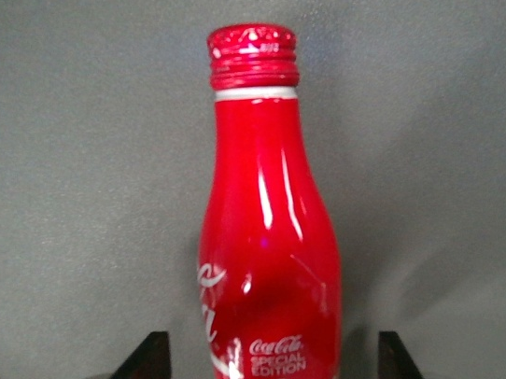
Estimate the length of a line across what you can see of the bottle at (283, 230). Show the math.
True span ≈ 4.4 cm
Endpoints: (202, 232), (332, 230)
Apparent span = sqrt((332 - 202)^2 + (232 - 230)^2) = 130 px
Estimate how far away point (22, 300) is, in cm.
15.8
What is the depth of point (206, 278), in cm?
11.8
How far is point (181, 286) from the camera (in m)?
0.158
